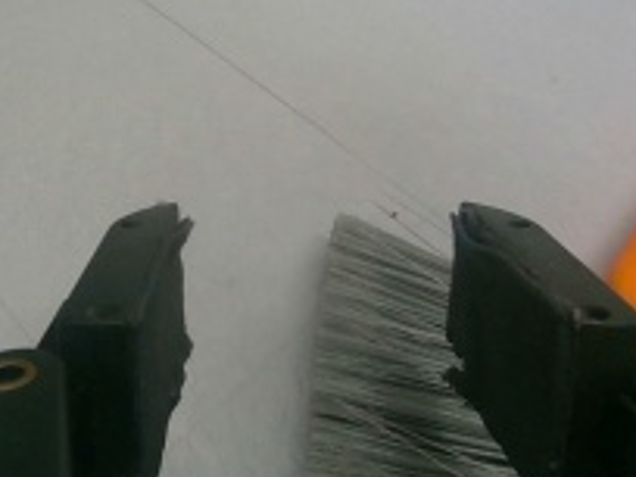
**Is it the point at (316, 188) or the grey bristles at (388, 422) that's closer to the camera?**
The grey bristles at (388, 422), by the look of it.

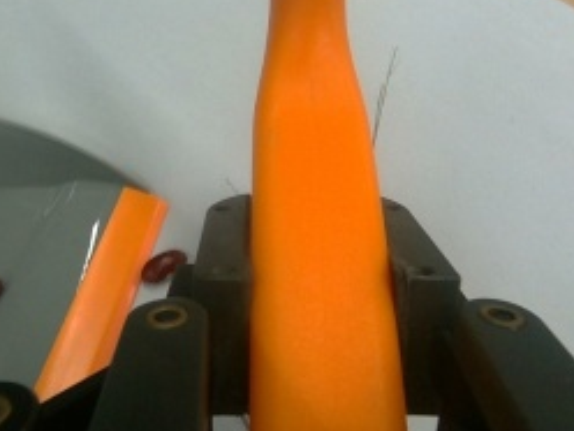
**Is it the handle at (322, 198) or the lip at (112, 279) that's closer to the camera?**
The handle, by the look of it.

